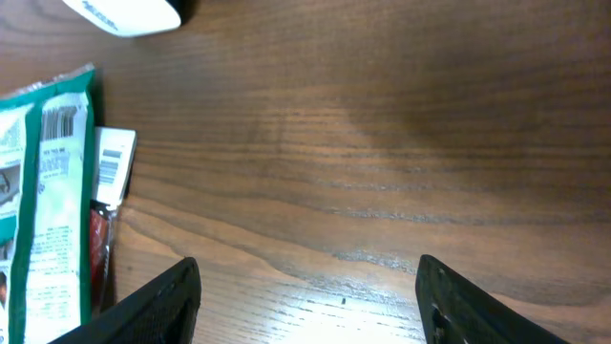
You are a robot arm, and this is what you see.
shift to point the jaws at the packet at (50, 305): left by 203 mm; down by 129 mm
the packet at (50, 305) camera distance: 245 mm
